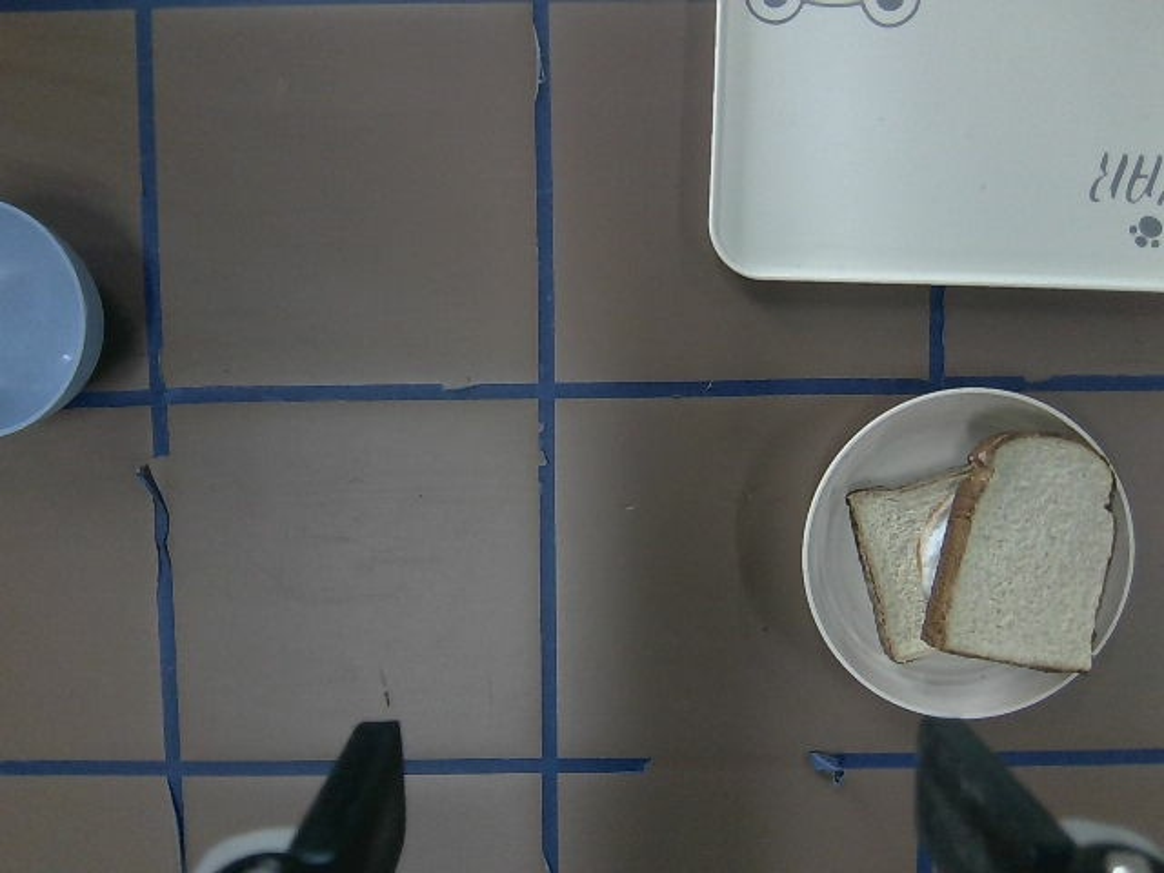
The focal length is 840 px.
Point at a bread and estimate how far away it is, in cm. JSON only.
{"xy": [1028, 544], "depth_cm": 47.7}
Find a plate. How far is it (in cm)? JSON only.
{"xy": [928, 435], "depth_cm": 51.4}
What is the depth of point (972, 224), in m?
0.509
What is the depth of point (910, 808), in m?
0.535
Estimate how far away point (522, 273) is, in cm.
51.4
